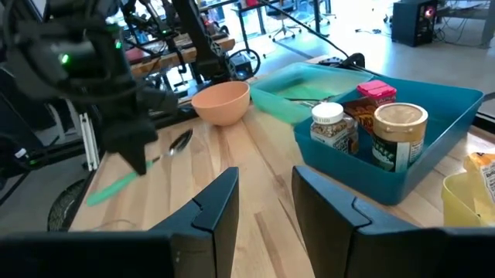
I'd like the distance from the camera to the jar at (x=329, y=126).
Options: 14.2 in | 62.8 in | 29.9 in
14.2 in
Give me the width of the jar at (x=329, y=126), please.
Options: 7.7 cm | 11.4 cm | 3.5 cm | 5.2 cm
5.2 cm
